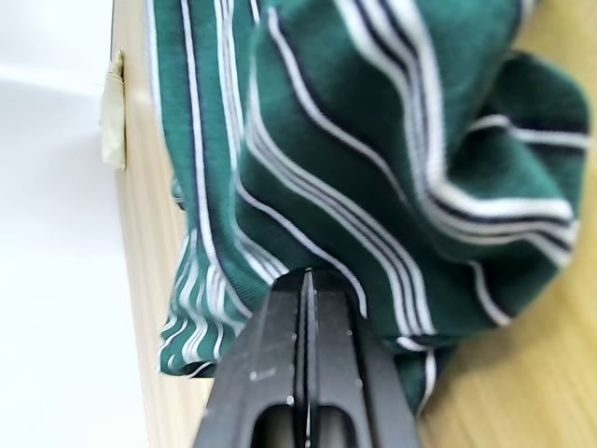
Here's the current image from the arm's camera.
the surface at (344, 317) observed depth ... 2.5 in
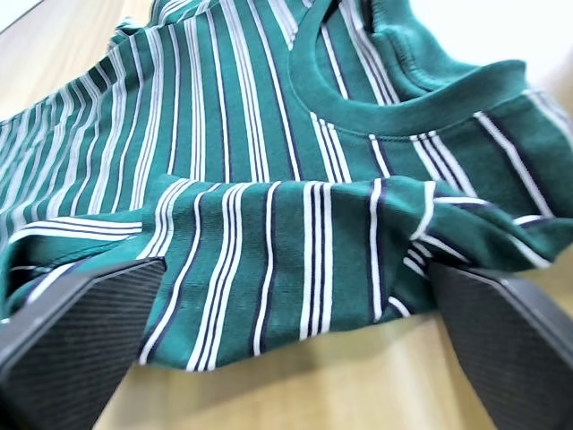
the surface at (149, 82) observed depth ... 8.8 in
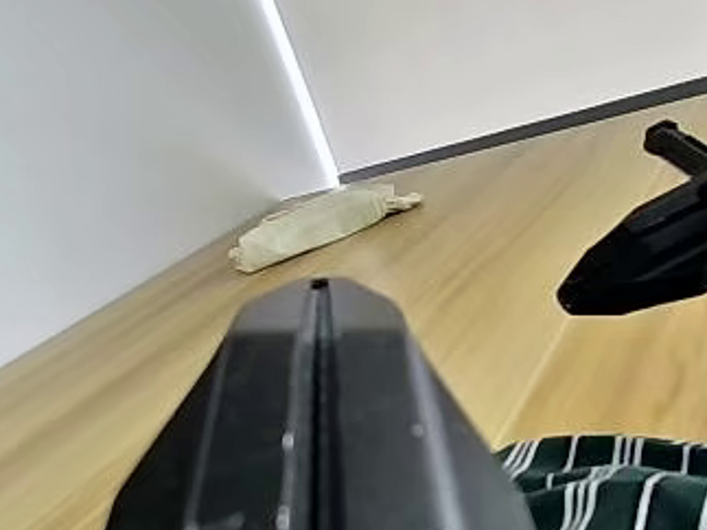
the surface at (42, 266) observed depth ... 29.2 in
